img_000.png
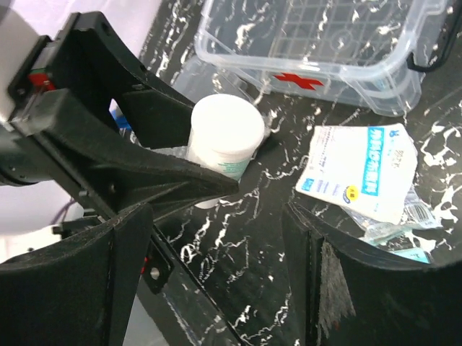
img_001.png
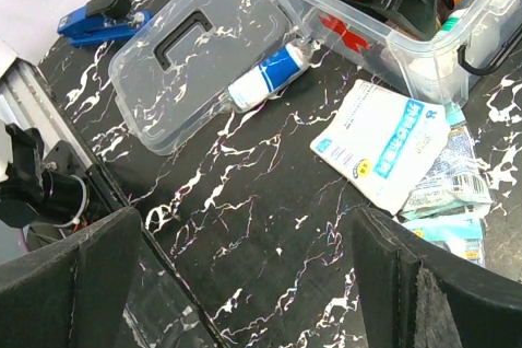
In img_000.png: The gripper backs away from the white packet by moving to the left.
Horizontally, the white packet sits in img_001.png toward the right.
